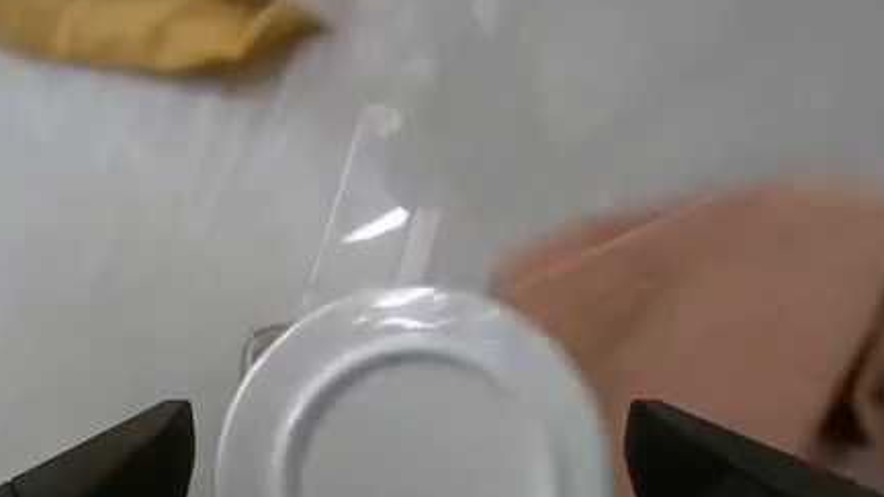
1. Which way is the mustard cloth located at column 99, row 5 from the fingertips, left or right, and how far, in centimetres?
8.2 centimetres left.
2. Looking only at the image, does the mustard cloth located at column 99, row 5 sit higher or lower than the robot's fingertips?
Higher.
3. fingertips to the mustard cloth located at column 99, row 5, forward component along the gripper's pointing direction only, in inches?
Roughly 4.2 inches.
